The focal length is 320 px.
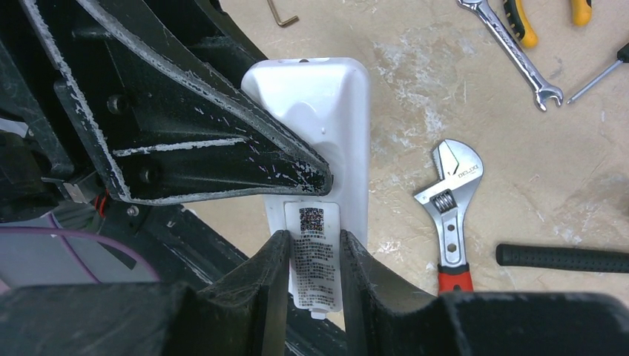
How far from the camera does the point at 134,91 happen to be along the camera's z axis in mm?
114

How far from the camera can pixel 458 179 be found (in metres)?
0.294

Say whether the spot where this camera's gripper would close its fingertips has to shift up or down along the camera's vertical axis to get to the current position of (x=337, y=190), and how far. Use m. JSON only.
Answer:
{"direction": "up", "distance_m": 0.023}

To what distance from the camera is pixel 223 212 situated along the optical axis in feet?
1.233

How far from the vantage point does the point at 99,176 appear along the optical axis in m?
0.123

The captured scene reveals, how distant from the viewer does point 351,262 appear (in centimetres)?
10.1

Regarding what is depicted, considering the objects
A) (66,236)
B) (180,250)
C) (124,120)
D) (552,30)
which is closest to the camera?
(124,120)

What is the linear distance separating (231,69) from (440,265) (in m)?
0.274

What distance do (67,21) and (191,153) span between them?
54 mm

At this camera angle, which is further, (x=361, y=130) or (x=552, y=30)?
(x=552, y=30)

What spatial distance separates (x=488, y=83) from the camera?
289 mm

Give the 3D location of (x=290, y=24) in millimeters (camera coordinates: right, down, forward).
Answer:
(-30, -158, 320)

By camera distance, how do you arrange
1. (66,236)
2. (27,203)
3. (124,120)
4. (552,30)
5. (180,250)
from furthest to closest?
1. (66,236)
2. (180,250)
3. (27,203)
4. (552,30)
5. (124,120)

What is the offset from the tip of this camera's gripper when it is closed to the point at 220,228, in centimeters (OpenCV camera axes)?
(-11.6, 2.8, 23.2)

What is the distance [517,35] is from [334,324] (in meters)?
0.340

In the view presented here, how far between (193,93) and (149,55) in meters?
0.018

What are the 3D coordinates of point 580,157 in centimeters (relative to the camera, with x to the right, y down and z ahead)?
(23.1, -2.2, 28.2)

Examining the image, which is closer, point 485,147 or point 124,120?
point 124,120

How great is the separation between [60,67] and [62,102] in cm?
1.3

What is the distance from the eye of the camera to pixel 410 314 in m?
0.043

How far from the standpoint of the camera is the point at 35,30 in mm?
94

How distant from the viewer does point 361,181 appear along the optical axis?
5.24 inches

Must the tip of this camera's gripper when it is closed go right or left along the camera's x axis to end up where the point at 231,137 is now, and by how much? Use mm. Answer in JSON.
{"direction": "left", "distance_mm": 31}

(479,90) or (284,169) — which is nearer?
(284,169)

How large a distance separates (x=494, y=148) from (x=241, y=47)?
0.257 m

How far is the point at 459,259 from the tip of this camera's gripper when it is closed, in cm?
22.0

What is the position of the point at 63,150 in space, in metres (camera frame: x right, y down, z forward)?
(-0.093, -0.011, 0.115)
